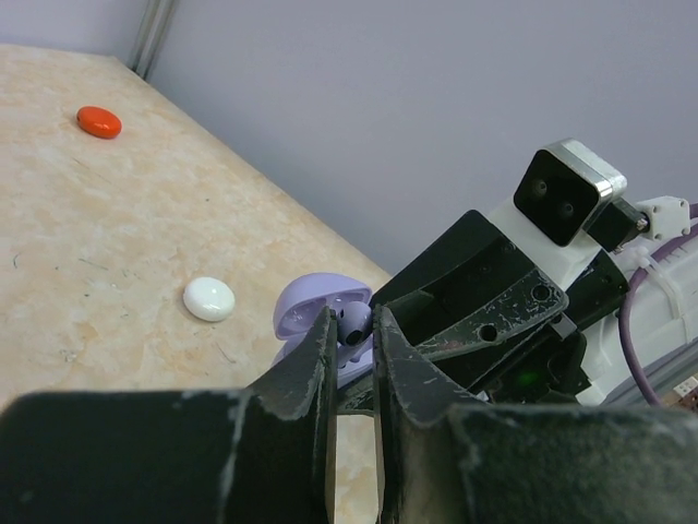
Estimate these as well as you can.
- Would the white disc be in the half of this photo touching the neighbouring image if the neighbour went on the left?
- yes
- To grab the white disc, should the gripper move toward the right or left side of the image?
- left
